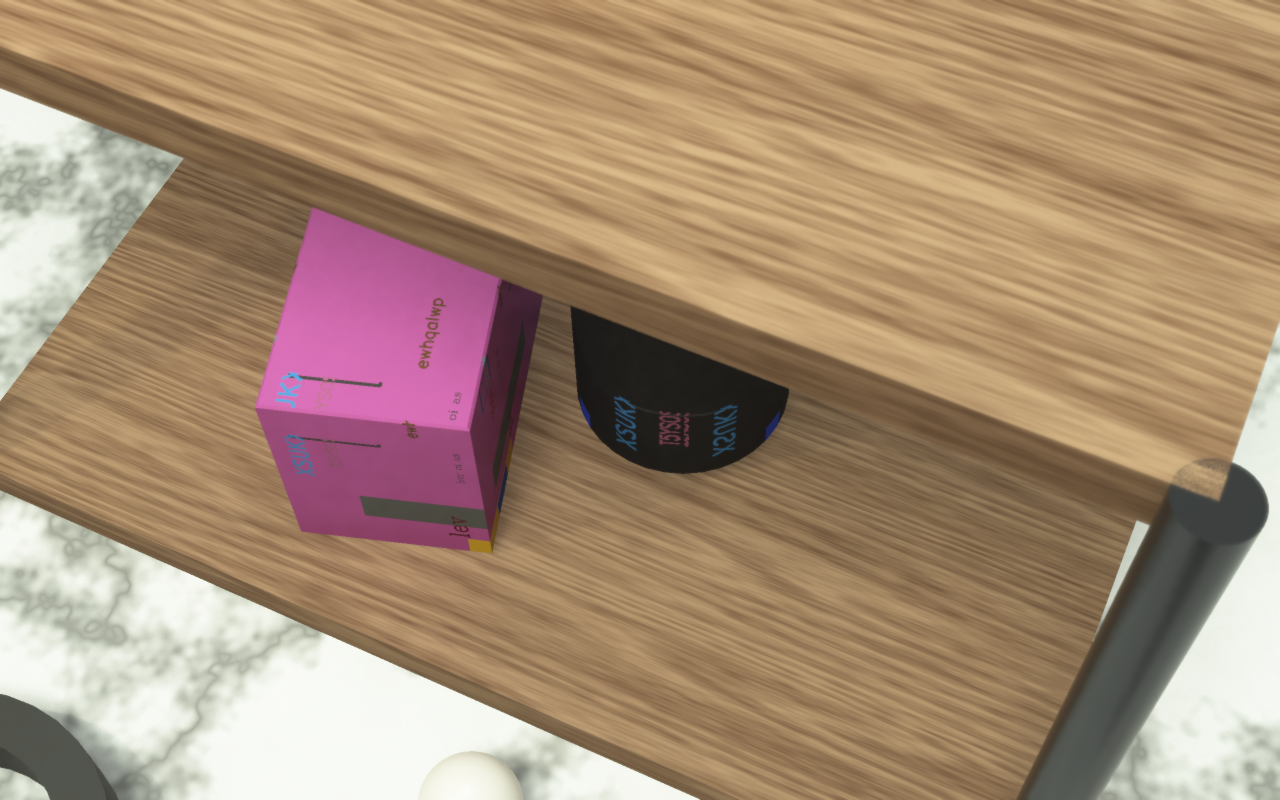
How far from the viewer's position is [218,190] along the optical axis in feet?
2.091

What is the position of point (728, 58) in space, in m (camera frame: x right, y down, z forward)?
(0.017, -0.066, 0.349)

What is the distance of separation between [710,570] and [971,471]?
0.090 meters

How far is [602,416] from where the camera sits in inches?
22.05

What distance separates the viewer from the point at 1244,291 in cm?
31.9

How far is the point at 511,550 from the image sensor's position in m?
0.562

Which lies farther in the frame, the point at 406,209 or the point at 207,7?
the point at 207,7

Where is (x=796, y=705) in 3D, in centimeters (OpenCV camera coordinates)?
(4.6, 9.0, 53.4)

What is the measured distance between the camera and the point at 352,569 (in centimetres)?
55.9

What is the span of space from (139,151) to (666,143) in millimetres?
381

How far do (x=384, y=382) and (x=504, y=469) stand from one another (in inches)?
2.90

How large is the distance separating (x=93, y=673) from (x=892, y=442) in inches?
10.25

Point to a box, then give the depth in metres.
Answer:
(395,389), 0.503 metres

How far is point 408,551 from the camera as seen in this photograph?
1.844ft

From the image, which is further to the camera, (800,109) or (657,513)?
(657,513)

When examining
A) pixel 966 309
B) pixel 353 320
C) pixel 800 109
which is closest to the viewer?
pixel 966 309

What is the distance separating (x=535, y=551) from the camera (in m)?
0.561

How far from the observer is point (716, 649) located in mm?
543
